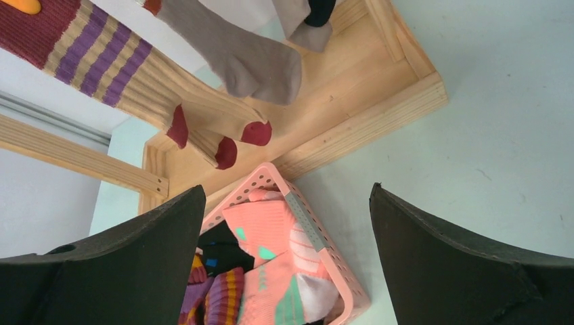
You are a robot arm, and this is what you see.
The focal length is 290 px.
Within 5 cm, is the end effector aimed at the sock at pixel (256, 64)? No
Looking down the gripper's axis, how far ahead of the tips is the sock at pixel (256, 64)? A rough figure will do. About 24 cm
